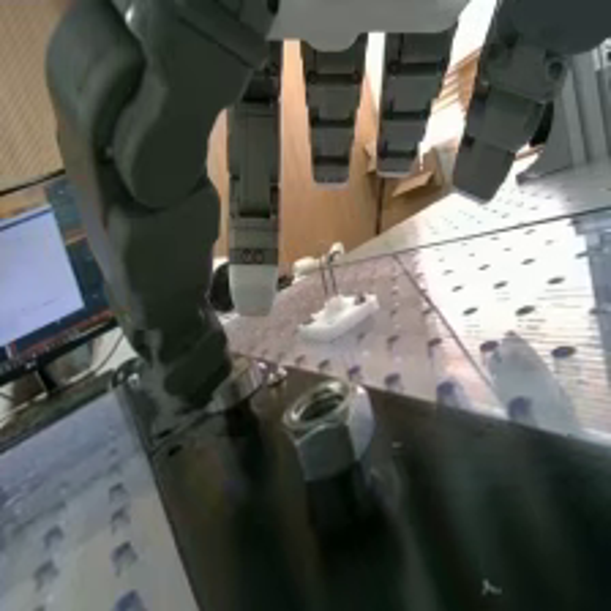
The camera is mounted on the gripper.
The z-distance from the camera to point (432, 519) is 70 mm.
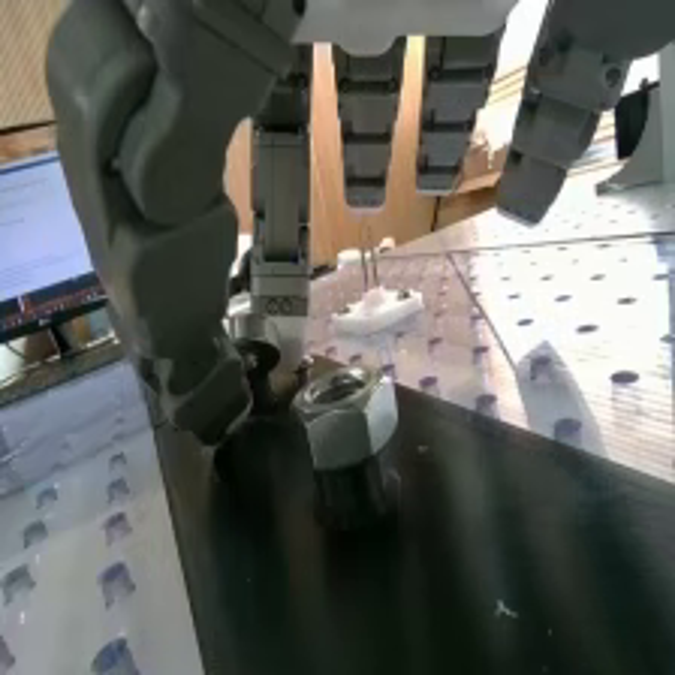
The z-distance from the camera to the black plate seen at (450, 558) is 64 mm.
